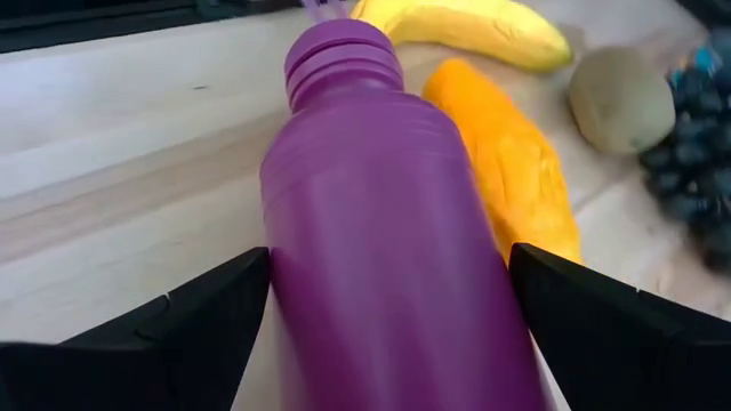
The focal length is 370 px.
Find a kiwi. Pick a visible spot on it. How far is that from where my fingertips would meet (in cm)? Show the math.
Where the fingertips would meet: pixel (398, 269), depth ≈ 10.9 cm
Kiwi: pixel (619, 102), depth ≈ 20.7 cm
Forward = object depth - fingertip depth = 20.7 - 10.9 = 9.8 cm
Right of the fingertips ≈ 13.4 cm
Down from the fingertips ≈ -7.7 cm
Total distance = √(forward² + right² + down²) = √(9.8² + 13.4² + (-7.7)²) = 18.3 cm
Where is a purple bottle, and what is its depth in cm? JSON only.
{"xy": [388, 228], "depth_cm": 8.7}
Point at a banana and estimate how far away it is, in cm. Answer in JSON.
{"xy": [464, 26], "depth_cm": 22.5}
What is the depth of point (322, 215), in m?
0.09
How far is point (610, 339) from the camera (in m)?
0.07
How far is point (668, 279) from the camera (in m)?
0.20
